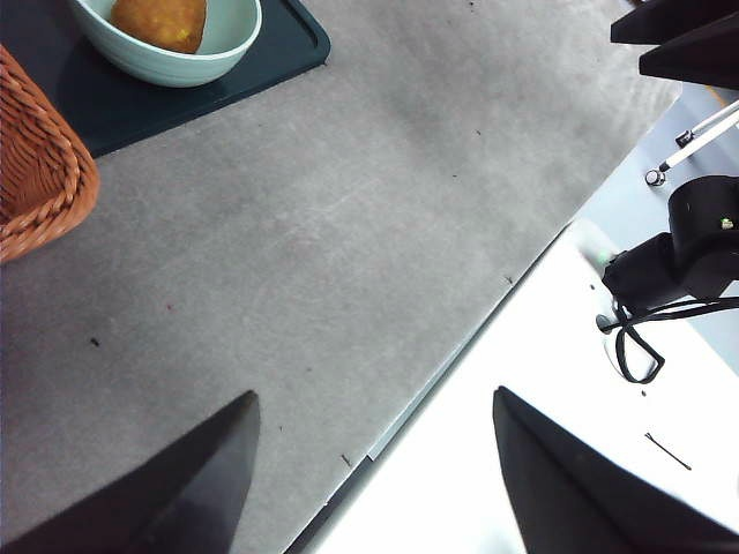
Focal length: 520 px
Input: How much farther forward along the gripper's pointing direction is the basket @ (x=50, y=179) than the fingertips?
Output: 15.4 centimetres
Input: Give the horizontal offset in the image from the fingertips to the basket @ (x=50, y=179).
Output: Left by 16.2 centimetres
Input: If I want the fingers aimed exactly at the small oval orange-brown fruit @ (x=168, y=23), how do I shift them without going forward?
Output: Left by 13.5 centimetres / up by 10.5 centimetres
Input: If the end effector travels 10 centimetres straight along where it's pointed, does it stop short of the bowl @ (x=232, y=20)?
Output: Yes
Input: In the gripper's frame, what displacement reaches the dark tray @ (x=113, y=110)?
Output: Left by 17.4 centimetres / up by 5.3 centimetres / forward by 25.5 centimetres
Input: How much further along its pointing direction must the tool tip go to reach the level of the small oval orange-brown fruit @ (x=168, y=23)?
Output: 26.7 centimetres
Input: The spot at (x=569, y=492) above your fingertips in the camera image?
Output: No
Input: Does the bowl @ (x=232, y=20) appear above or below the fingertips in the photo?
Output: Above
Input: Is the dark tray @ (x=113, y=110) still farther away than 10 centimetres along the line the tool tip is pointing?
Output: Yes
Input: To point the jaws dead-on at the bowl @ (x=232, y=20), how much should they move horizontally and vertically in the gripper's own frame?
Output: Left by 10.5 centimetres / up by 11.2 centimetres
